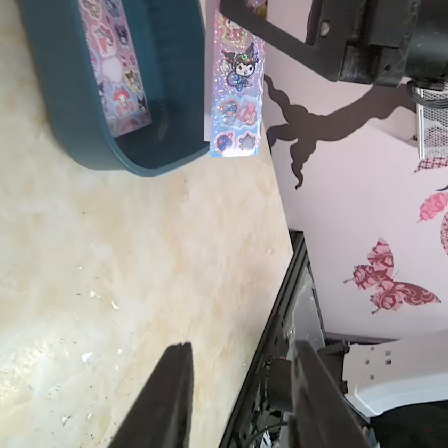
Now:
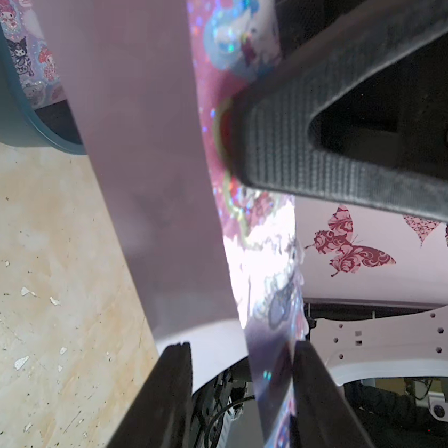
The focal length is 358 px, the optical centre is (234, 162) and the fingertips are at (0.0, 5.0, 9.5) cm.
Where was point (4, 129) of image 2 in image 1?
[86, 153]
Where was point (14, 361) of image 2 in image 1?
[81, 354]
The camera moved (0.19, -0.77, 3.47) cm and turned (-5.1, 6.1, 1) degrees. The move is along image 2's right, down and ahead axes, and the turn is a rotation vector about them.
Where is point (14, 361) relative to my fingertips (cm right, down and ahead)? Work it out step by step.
Match in image 1: (81, 354)
Lens distortion: small
With the camera's turn undone = (81, 354) rotated by (5.1, -6.1, -1) degrees = (45, 326)
Disparity in y = 326 − 361 = -35 px
Pixels from centre = 326 − 162 = 164 px
Depth = (focal length × move down − pixels from centre × move ahead) ÷ disparity = (358 × (-0.77) − 164 × 3.47) ÷ (-35) = (-275.66 − 569.08) ÷ (-35) = -844.74 ÷ (-35) = 24.1 cm
Right of the camera ≈ -14.9 cm
Down from the camera ≈ 12.6 cm
Offset = (right, down, depth) − fingertips = (-14.9, 12.6, 24.1) − (0.0, 5.0, 9.5) = (-14.9, 7.6, 14.6) cm
If I closed now, would that point be between the fingertips? no
